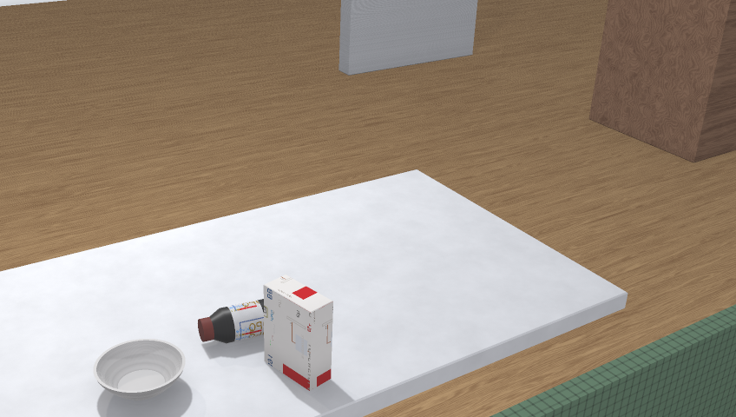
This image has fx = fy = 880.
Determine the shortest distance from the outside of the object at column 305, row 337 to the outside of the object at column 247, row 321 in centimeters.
2.7 cm
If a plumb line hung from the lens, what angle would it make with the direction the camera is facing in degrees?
64°
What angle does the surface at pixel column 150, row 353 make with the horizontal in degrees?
51°
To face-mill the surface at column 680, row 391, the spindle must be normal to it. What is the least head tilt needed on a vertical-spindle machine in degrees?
90°
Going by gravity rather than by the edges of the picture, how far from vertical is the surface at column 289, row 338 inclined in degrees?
0°
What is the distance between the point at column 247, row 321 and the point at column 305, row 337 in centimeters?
12.5 cm
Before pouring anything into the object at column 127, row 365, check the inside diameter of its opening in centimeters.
9.9 cm
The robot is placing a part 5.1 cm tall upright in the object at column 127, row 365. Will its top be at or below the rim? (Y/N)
N
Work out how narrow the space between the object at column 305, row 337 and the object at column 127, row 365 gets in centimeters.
10.0 cm
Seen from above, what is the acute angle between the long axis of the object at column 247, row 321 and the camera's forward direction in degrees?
63°
